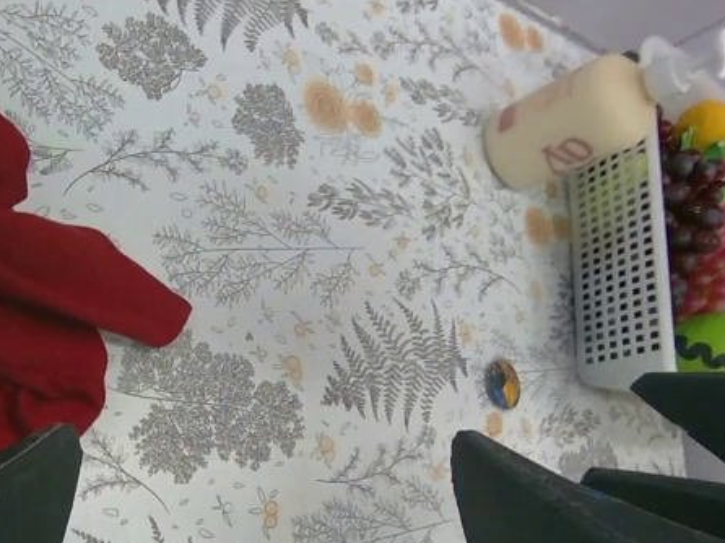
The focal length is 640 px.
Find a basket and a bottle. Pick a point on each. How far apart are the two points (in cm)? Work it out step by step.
Basket: at (623, 282), depth ≈ 56.5 cm
Bottle: at (594, 111), depth ≈ 49.7 cm
Difference across the image ≈ 13.9 cm
Depth difference = 56.5 - 49.7 = 6.8 cm
Distance = √(difference across the image² + depth difference²) = √(13.9² + 6.8²) = 15.5 cm
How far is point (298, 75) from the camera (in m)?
0.465
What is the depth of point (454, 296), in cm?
52.9
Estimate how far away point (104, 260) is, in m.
0.334
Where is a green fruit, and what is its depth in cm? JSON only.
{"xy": [712, 342], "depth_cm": 53.3}
